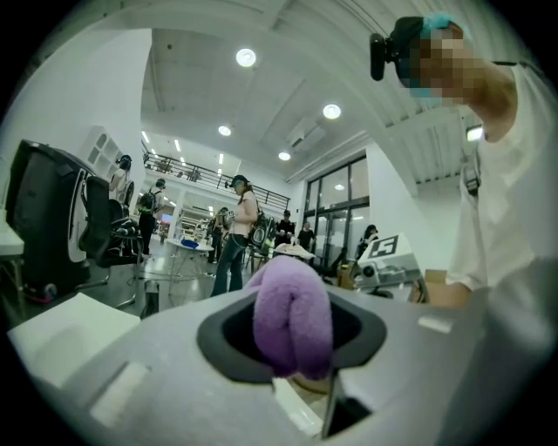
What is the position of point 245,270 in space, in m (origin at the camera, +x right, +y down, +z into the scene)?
(-1.058, 1.308, 3.291)

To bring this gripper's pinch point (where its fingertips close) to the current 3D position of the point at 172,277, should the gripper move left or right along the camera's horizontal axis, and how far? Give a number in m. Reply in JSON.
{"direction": "left", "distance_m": 1.731}

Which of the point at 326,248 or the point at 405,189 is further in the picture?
the point at 326,248

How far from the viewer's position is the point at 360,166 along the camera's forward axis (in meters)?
4.26

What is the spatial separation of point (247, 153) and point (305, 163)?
117.29 inches

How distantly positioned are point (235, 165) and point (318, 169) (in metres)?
4.36

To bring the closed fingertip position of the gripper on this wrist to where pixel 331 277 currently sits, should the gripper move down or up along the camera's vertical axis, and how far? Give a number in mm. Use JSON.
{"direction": "down", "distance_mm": 1576}

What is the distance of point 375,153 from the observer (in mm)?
3356

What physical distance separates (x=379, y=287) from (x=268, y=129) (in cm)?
650.7

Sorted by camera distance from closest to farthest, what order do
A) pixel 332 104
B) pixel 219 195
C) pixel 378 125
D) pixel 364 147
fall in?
1. pixel 378 125
2. pixel 332 104
3. pixel 364 147
4. pixel 219 195

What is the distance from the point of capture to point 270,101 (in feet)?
12.68

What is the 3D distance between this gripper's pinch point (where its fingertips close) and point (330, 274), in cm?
382.8

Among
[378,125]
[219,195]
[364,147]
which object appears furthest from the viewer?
[219,195]

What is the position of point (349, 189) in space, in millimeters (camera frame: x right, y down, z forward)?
(2350, -1178, 4526)

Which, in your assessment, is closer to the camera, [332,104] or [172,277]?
[172,277]

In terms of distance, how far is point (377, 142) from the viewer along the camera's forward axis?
1431mm

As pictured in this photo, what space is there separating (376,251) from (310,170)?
21.236 ft

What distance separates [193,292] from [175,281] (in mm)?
386

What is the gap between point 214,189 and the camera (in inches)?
201.70

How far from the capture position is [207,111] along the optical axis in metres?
4.07

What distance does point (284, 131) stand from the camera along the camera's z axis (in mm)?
5117

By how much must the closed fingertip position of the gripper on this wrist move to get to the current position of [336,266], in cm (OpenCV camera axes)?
(138.9, 118.8, 329.5)

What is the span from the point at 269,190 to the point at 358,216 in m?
4.56

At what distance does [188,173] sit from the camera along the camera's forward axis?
5.13 meters

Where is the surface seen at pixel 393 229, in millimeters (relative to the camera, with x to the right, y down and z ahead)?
(2608, 200, 2659)

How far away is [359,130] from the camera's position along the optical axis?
385.8 cm

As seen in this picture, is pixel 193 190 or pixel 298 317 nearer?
pixel 298 317
